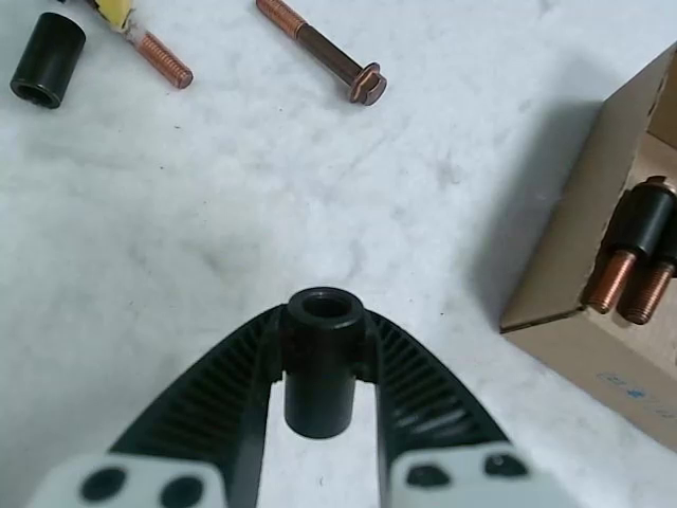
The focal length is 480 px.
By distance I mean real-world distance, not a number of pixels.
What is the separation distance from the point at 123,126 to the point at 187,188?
37 mm

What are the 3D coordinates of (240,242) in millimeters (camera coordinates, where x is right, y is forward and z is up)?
(-43, 188, 5)

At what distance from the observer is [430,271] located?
19.8 cm

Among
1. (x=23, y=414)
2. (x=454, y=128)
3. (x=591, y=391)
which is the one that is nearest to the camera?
(x=23, y=414)

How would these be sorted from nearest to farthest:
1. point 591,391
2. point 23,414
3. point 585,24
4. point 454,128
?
point 23,414 < point 591,391 < point 454,128 < point 585,24

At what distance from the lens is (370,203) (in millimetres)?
203

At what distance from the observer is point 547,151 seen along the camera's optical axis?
0.744 ft

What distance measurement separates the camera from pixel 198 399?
9.5 cm

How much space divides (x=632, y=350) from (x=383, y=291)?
8.7 centimetres

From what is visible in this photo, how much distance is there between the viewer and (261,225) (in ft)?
0.629

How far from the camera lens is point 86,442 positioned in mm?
159

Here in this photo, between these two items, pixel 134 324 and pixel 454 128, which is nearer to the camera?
pixel 134 324

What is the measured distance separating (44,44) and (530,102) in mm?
212

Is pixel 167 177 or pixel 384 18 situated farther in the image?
pixel 384 18

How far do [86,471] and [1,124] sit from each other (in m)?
0.170

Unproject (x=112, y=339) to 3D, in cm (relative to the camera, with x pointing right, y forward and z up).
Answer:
(-8.4, 17.0, -3.0)

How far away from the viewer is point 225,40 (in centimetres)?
21.5

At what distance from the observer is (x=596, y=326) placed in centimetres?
15.3

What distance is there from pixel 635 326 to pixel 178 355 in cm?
18.7

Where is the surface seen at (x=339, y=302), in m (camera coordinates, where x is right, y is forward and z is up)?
(-0.003, 0.130, -0.013)

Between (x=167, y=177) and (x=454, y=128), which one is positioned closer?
(x=167, y=177)

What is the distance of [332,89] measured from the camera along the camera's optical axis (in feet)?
0.710

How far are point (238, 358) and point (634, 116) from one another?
0.184m
